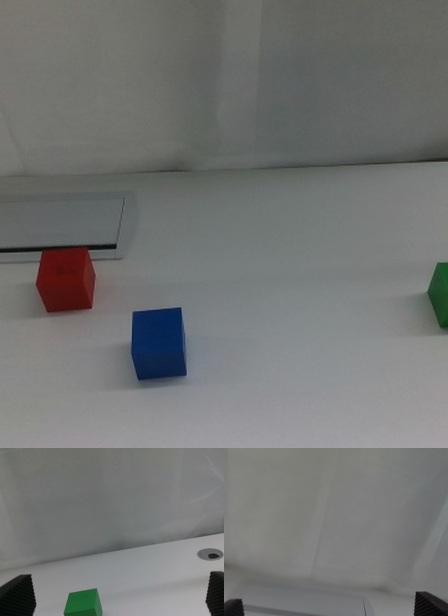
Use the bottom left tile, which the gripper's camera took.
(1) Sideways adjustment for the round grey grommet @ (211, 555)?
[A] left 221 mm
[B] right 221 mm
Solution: B
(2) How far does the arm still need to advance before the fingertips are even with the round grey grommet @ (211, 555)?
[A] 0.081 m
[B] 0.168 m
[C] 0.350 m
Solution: C
